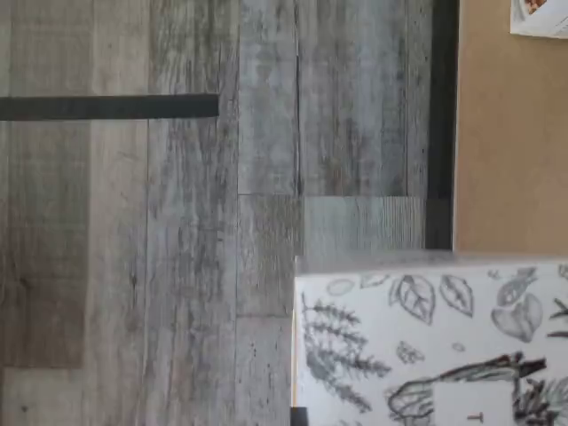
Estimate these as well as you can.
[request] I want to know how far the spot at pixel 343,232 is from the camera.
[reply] Approx. 425mm.
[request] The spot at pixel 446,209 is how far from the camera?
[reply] Approx. 421mm.
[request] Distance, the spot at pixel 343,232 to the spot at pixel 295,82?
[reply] Approx. 125mm.
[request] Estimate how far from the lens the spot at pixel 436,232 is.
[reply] Approx. 423mm.
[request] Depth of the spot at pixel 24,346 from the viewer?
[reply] Approx. 425mm.
